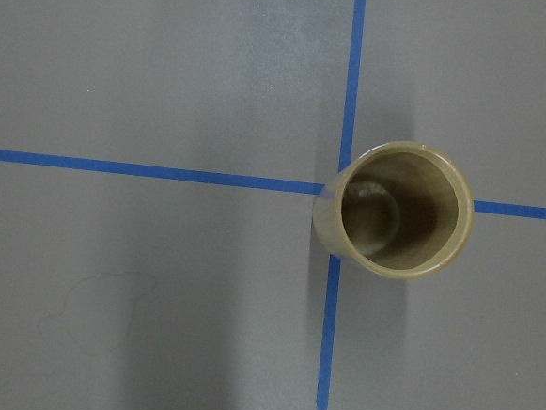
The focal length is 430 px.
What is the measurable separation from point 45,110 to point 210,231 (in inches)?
7.30

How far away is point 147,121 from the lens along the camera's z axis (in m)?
0.388

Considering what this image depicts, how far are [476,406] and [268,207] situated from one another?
24.4 cm

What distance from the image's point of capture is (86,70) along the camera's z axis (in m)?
0.390

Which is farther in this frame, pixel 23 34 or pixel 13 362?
pixel 23 34

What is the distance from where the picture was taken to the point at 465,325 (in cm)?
37.7

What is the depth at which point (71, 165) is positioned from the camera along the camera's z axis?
0.382 meters

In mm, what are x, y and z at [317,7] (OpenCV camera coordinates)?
(41, -183, 399)

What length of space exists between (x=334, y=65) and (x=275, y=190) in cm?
12.7

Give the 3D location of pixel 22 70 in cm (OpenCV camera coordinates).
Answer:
(-22.8, -12.2, 39.0)

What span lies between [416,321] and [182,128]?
265 mm

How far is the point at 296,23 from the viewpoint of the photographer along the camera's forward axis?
39.7 centimetres

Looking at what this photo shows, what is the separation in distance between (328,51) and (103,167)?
228 millimetres

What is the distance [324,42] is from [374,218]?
0.547ft

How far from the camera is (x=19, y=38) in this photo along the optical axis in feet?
1.286

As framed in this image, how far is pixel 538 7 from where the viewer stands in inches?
15.82

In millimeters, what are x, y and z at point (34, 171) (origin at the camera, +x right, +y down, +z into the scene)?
(-211, -30, 382)

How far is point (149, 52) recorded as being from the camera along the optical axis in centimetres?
39.3

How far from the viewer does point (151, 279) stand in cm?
37.6
